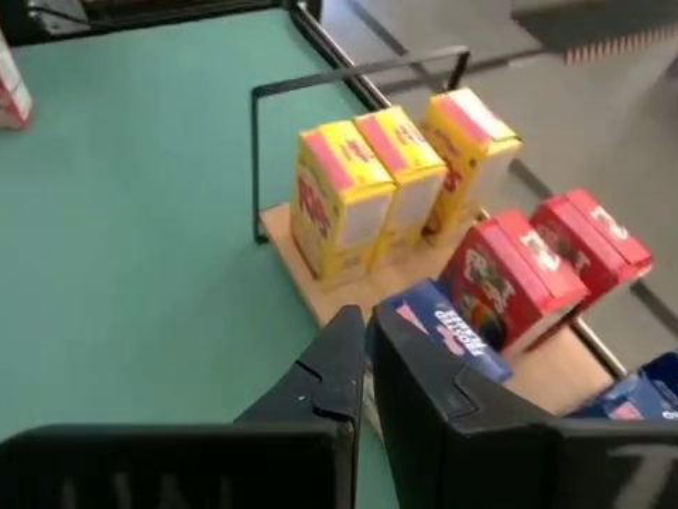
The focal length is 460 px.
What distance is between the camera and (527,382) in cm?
37.5

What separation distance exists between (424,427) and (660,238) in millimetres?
2065

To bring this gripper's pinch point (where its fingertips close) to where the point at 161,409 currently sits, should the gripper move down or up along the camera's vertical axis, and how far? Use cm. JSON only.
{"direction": "down", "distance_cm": 10.5}

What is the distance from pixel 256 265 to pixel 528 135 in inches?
73.18

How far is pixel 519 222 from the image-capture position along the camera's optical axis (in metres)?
0.300

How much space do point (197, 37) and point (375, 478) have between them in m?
0.605

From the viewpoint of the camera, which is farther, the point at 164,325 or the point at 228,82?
the point at 228,82

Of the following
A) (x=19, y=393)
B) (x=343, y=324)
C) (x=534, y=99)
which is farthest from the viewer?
(x=534, y=99)

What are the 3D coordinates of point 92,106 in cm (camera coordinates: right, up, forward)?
(-29.3, 17.5, 54.1)

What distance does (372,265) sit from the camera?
15.72 inches

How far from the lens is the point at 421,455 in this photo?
6.8cm

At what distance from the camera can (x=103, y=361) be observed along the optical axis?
37.9cm

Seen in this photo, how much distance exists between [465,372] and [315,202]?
0.912 ft

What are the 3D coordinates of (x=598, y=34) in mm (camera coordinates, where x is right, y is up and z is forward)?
(1446, 1225, 2577)

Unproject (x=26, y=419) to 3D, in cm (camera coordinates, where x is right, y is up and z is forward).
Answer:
(-23.9, -12.6, 34.6)

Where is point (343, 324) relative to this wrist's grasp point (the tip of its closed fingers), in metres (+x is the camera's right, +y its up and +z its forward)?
(-0.008, 0.004, -0.016)

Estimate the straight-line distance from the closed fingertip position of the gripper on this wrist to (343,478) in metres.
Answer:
0.068

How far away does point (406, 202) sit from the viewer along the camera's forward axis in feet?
1.107

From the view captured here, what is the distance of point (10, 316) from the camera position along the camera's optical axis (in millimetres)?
388

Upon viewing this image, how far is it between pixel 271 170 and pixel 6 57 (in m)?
0.292

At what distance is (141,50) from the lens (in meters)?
0.612

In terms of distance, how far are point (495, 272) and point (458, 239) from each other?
0.510 ft

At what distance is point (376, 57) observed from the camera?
7.114ft

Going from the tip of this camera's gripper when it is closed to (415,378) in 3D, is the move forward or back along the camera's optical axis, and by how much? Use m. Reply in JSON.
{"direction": "back", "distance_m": 0.039}

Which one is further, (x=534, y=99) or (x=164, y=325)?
(x=534, y=99)

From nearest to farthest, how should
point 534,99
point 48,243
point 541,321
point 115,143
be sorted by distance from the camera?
1. point 541,321
2. point 48,243
3. point 115,143
4. point 534,99

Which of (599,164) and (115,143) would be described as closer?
(115,143)
